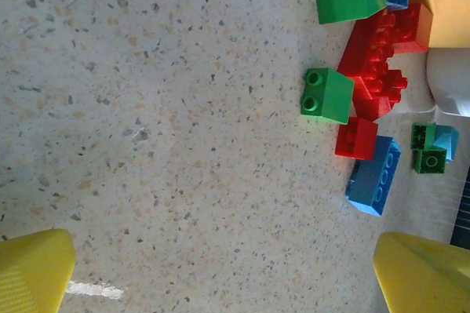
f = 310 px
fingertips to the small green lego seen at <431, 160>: 15.4 inches.
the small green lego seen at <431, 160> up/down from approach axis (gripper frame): 5.1 inches down.
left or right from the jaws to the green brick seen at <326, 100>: Right.
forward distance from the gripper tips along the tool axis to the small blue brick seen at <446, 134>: 10.9 inches.
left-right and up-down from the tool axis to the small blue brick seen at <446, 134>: 11.1 inches right, 3.9 inches down.
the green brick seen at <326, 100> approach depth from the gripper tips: 4.6 inches.
